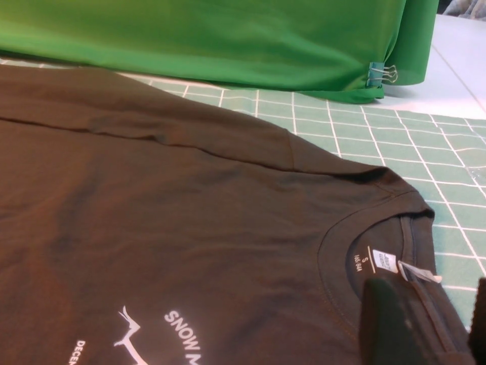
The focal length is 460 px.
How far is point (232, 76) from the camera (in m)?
0.634
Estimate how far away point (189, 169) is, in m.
0.448
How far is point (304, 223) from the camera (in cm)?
40.2
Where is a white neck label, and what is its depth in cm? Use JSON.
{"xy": [383, 261], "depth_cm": 37.0}
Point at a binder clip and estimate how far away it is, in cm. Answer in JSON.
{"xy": [381, 74], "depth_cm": 63.3}
